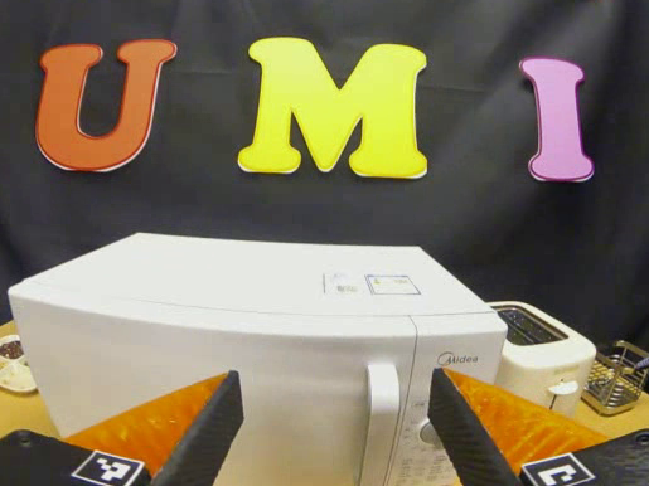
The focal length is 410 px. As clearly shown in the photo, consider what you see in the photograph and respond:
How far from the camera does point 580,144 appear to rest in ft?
2.19

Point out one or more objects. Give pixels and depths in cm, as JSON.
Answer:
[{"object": "closed white microwave", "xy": [286, 388], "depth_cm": 26.8}]

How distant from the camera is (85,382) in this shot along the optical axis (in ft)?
0.86

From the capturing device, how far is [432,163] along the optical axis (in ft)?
2.34

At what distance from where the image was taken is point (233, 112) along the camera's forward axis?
67.6 centimetres

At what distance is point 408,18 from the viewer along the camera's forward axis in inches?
26.37

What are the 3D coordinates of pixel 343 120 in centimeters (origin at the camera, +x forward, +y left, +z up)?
(69.4, -3.3, 25.1)

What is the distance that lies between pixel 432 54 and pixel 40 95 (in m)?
0.80

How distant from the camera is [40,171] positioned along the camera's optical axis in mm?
640

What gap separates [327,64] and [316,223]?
1.104ft

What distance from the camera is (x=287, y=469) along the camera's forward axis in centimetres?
29.5

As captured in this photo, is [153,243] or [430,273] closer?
[430,273]

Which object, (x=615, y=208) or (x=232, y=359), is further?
(x=615, y=208)

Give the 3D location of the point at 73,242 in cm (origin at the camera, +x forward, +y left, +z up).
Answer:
(67.3, 48.4, -1.3)

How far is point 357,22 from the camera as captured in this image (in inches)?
26.23

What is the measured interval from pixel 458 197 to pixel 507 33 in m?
0.41

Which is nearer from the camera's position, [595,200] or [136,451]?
[136,451]

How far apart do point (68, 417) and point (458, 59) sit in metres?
0.86
